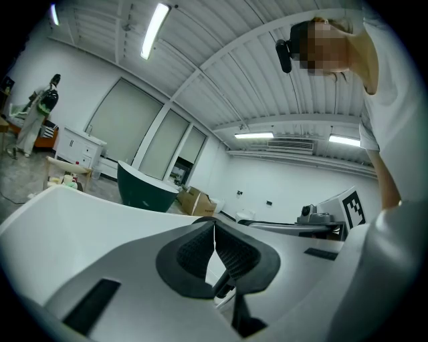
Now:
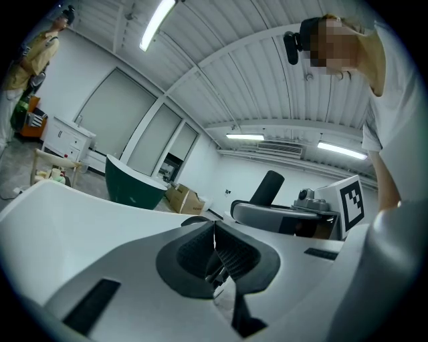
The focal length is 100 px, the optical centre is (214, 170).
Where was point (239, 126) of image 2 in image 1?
[247, 125]
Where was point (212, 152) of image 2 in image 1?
[222, 154]
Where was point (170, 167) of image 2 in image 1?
[181, 170]
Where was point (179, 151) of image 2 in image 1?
[189, 154]
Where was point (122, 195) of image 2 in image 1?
[135, 199]
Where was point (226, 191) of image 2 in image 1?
[238, 192]
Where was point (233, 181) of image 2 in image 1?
[245, 181]
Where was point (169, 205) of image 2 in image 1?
[181, 208]
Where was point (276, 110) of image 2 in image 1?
[283, 106]
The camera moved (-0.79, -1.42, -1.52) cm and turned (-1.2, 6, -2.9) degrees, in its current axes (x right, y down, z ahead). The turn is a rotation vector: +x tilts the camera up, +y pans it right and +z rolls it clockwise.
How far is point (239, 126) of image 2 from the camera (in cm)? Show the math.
Match in image 1: (247, 125)
Lens distortion: small
With the camera's turn undone = (247, 125) rotated by (1.2, -6, 2.9) degrees = (238, 125)
Parallax in x = 238 - 239 = -1 px, too small to triangulate
Depth by eye: about 251.1 cm
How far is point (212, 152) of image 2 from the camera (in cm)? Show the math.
Match in image 1: (222, 154)
Lens distortion: small
With the camera's turn undone = (222, 154) rotated by (1.2, -6, 2.9) degrees = (212, 152)
Parallax in x = 212 - 212 = 0 px, too small to triangulate
Depth by eye: about 434.8 cm
